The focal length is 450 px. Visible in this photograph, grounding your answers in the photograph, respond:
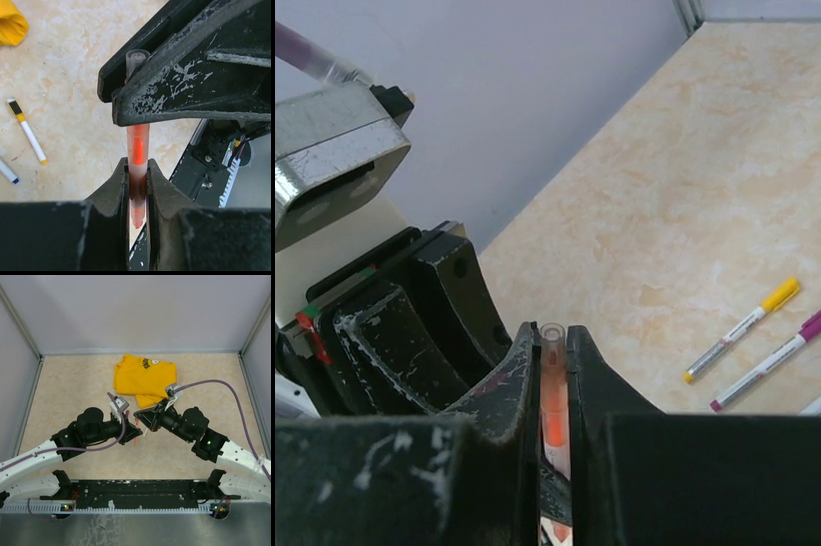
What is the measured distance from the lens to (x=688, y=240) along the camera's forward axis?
515 millimetres

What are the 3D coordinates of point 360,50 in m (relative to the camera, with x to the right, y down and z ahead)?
(-0.247, -0.294, 0.600)

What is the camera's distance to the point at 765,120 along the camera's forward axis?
552mm

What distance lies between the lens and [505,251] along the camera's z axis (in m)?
0.706

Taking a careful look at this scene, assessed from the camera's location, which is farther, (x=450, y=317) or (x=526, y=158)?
(x=526, y=158)

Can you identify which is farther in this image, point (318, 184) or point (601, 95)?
point (601, 95)

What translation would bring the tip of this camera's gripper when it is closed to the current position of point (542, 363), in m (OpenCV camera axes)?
(-0.006, 0.002, -0.034)

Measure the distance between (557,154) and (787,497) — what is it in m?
0.805

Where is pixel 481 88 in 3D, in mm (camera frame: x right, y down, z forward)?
(-102, -285, 693)

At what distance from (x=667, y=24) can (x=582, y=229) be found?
0.462 meters

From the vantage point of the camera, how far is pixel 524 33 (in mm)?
691

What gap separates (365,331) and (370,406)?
34mm

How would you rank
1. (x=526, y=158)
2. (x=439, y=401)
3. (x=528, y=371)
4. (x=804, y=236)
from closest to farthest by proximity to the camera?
(x=528, y=371), (x=439, y=401), (x=804, y=236), (x=526, y=158)

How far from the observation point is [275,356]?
0.630ft

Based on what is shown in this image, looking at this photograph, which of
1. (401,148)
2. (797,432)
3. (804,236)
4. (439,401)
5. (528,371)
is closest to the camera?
(797,432)

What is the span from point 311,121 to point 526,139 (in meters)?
0.674

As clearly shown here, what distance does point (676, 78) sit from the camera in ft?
2.344

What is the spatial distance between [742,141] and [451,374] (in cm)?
52.5

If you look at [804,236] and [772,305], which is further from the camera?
[804,236]

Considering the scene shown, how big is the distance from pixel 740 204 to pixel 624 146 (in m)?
0.243

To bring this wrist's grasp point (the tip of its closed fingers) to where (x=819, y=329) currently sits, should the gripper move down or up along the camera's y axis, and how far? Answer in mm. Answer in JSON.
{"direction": "down", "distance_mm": 27}

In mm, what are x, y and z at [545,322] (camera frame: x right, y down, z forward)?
(-3, 63, 572)

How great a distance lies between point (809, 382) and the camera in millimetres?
358

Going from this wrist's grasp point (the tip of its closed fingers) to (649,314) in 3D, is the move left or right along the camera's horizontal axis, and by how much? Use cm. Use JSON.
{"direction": "right", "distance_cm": 10.8}

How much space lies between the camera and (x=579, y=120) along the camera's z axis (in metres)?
0.796

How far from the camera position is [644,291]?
1.674 ft

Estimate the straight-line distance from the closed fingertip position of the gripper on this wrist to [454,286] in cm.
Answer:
4.5
